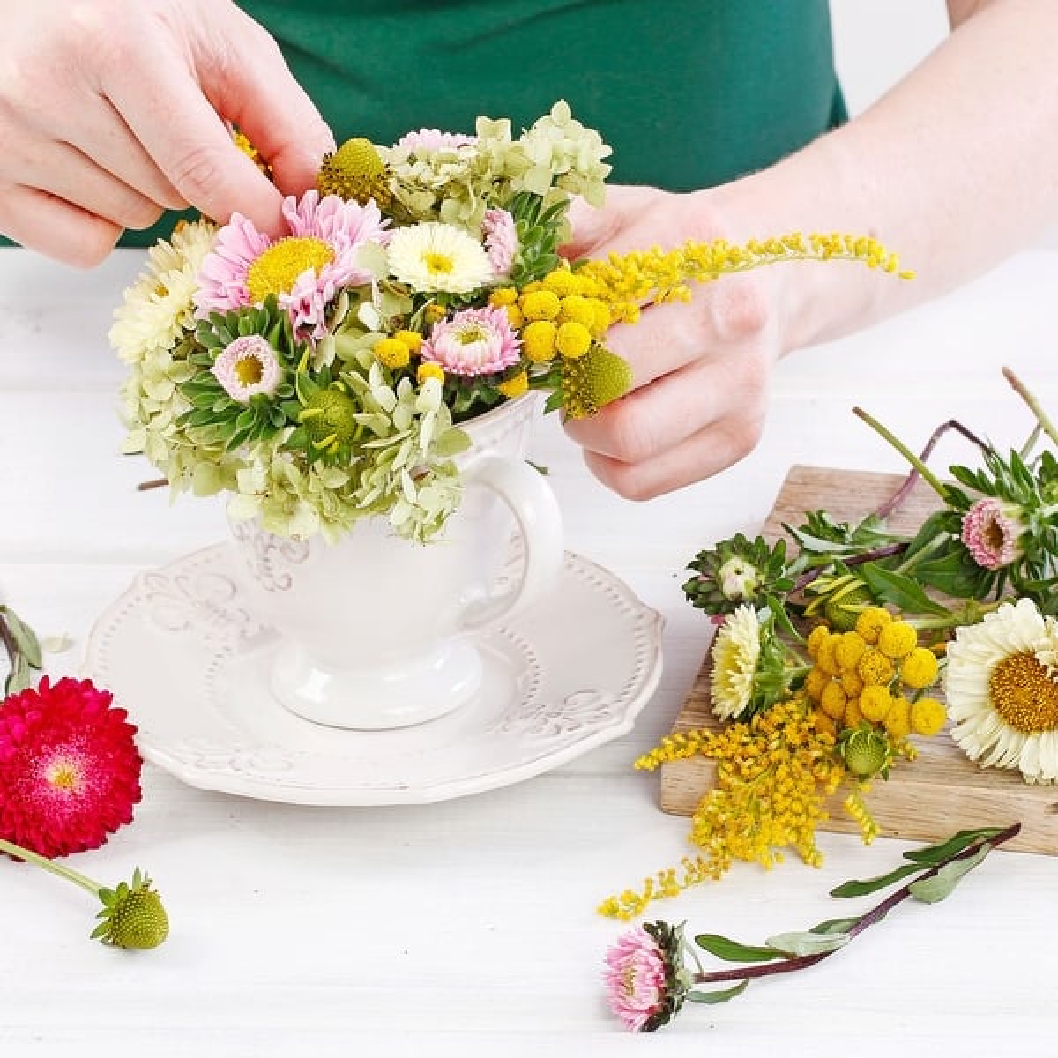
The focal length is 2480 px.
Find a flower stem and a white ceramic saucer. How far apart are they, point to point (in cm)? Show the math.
Flower stem: at (857, 923), depth ≈ 61.6 cm
White ceramic saucer: at (302, 760), depth ≈ 66.6 cm
Gap in the image plane ≈ 14.7 cm
Depth gap = 66.6 − 61.6 = 5.0 cm
Distance = √(gap in the image plane² + depth gap²) = √(14.7² + 5.0²) = 15.5 cm
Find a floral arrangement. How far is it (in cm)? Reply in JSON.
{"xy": [390, 325], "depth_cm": 62.5}
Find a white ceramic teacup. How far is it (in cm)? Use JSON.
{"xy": [404, 589], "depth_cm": 66.4}
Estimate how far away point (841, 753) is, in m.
0.651
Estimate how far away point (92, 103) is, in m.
0.674
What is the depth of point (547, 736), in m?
0.669
